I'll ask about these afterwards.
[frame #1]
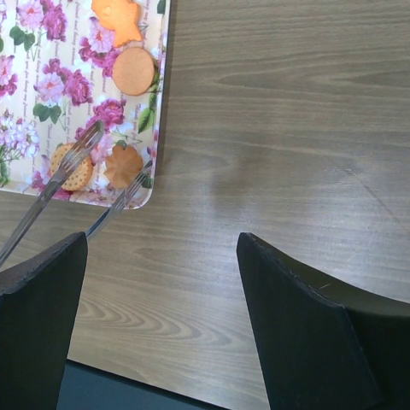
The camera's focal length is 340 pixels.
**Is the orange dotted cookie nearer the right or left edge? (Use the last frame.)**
left

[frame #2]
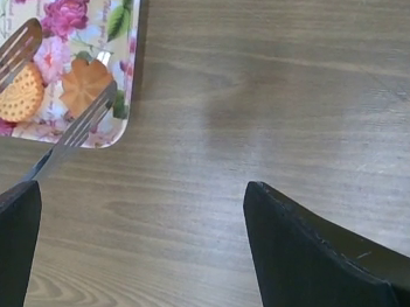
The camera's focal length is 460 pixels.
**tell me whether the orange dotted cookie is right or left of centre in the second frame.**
left

